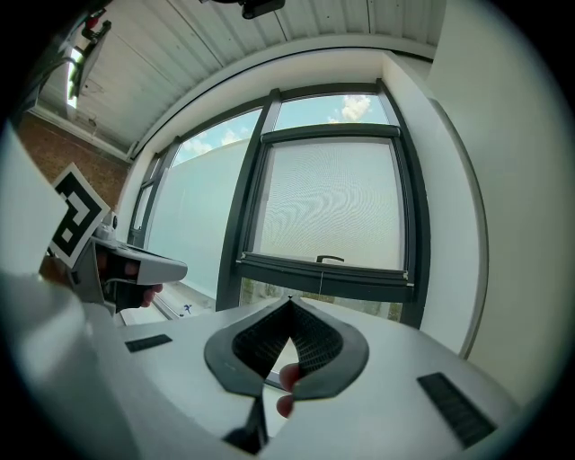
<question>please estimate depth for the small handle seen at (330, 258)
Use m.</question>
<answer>0.611m</answer>
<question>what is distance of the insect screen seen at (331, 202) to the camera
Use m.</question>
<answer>0.677m</answer>
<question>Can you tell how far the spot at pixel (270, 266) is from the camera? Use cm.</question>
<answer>63.6cm</answer>
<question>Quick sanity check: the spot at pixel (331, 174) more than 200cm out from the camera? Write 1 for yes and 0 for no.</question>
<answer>0</answer>
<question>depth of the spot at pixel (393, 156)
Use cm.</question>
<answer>58.7cm</answer>
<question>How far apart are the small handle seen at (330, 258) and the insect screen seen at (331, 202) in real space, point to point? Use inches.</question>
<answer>11.2in</answer>
